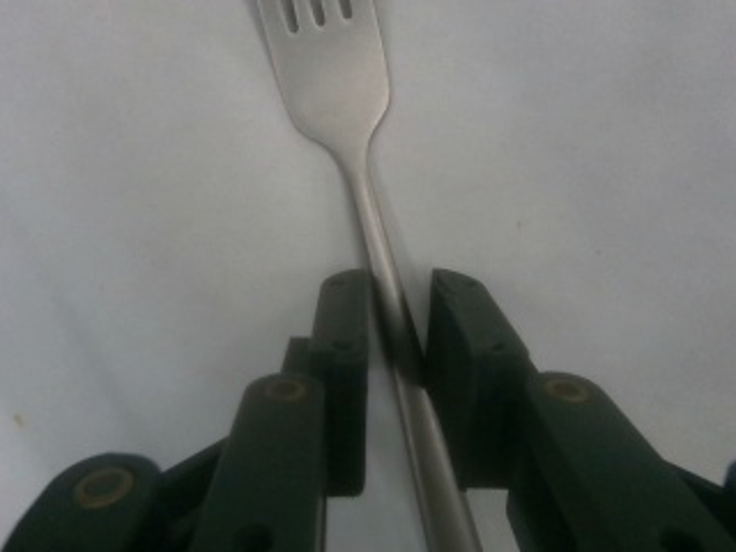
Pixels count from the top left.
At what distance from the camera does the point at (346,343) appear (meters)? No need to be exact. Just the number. 0.07
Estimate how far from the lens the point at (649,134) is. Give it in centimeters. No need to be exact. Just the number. 11
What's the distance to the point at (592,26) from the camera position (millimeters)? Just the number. 109
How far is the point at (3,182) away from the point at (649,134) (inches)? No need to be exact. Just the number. 6
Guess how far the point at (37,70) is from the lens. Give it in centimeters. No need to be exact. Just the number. 11
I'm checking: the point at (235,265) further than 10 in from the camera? No
